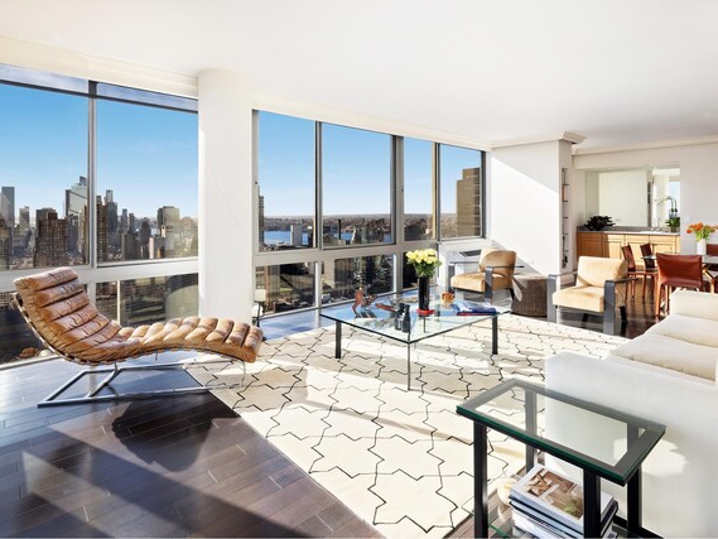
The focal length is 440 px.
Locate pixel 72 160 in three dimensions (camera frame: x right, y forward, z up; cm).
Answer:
(-269, 427, 102)

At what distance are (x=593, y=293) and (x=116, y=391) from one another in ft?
15.6

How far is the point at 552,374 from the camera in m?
1.85

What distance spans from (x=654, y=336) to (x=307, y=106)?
4.36 metres

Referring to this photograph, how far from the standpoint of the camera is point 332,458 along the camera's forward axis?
2394 mm

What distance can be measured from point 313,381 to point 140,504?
5.27ft

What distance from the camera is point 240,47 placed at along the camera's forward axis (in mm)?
3726

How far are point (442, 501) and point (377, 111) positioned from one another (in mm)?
4972

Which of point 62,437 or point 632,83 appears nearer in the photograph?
point 62,437

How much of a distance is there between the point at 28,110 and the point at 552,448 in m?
4.87

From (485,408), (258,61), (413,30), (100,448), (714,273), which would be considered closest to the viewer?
(485,408)

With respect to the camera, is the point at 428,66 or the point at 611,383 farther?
the point at 428,66

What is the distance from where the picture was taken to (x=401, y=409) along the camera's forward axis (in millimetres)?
2983

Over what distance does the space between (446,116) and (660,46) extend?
2866 mm

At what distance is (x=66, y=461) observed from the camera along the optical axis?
241 centimetres

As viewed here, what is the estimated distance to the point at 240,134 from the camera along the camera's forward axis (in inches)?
172

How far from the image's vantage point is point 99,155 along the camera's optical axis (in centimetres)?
439

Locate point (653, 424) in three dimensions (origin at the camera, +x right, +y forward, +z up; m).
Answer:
(1.03, 1.51, -0.55)

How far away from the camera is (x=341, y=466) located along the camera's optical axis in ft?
7.62

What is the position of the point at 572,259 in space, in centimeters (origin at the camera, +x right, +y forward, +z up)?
(396, 803, 19)

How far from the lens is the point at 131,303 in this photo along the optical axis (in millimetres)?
4616

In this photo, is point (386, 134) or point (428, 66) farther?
point (386, 134)

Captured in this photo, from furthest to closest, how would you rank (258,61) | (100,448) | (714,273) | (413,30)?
(714,273) > (258,61) > (413,30) > (100,448)
